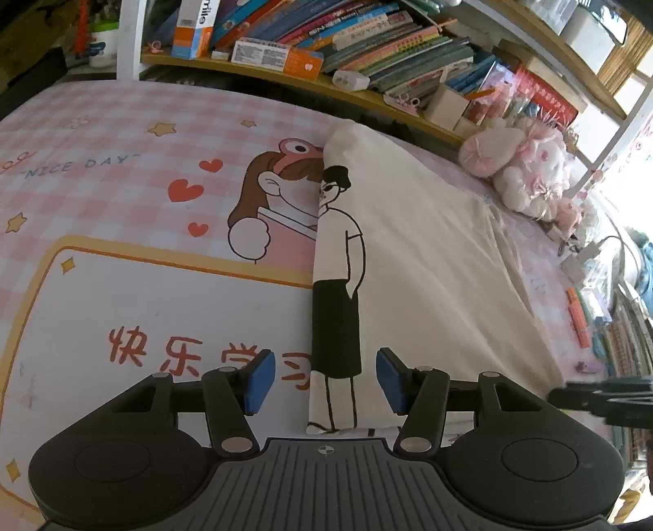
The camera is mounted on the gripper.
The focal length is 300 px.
Operator: Distance of the worktop at (x=122, y=172) from the lens, in millimetres? Just the number.
Robot: 234
Operator: What's the straight distance from the surface at (x=585, y=317) over to the folded cream garment at (x=408, y=261), in millimetres? Just the number.
Robot: 367
Operator: Need depth of the folded cream garment at (x=408, y=261) from the camera. (Unit: millimetres) Just the number.
Robot: 244
Operator: Depth to the surface at (x=507, y=60), please. (Unit: millimetres) Just the number.
Robot: 427
Operator: 80 millimeters: is the surface at (x=247, y=350) farther than that from the camera? (yes/no)
Robot: Yes.
Operator: Is the surface at (x=400, y=166) farther from the camera than the surface at (x=484, y=427), or is it the other way around?
Robot: surface at (x=400, y=166)
Operator: Can you tell me whether the surface at (x=575, y=378) or the surface at (x=585, y=317) is closer to the camera?
Robot: surface at (x=575, y=378)
